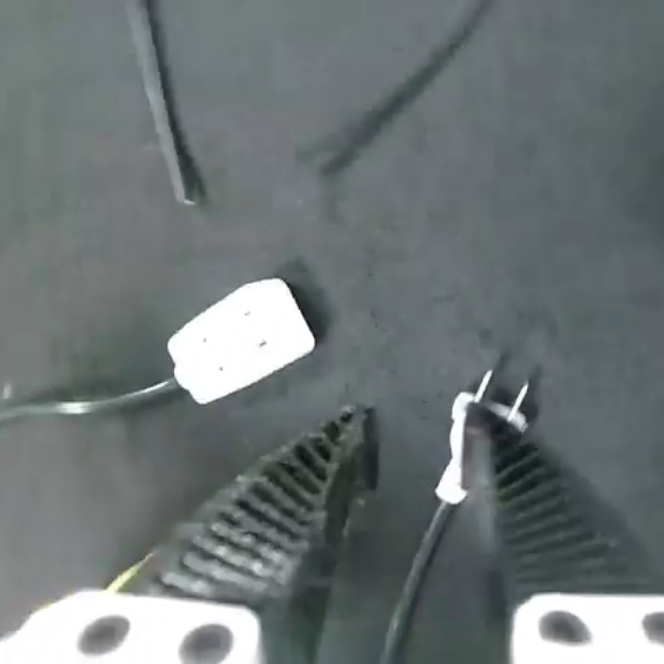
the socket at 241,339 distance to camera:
9.2 inches
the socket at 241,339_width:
1.3 inches
